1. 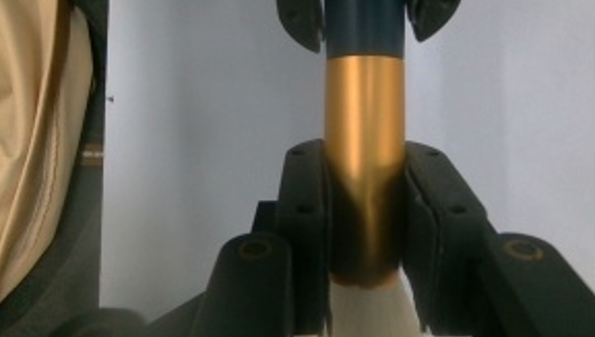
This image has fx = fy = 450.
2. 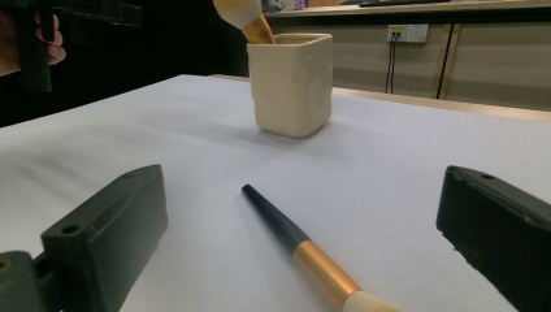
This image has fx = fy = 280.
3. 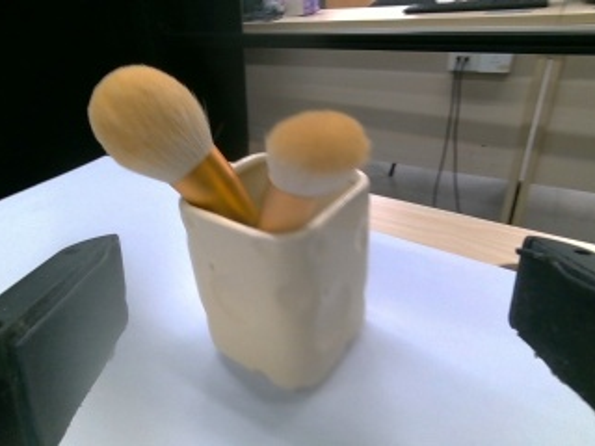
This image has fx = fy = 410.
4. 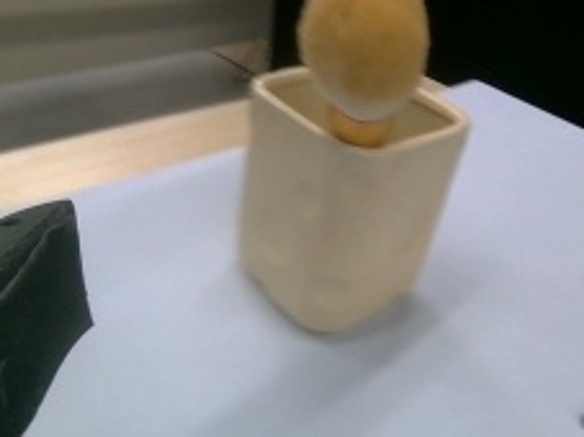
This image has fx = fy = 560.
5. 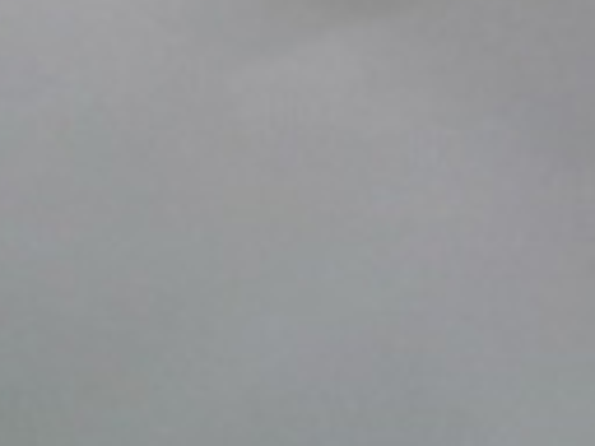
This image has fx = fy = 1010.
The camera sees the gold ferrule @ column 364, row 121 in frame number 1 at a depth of 7.9 centimetres.
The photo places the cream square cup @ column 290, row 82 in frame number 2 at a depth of 30.0 centimetres.
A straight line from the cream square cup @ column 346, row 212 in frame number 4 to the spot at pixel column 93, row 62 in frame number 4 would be 143.1 centimetres long.
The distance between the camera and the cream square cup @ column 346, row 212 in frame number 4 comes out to 23.1 centimetres.
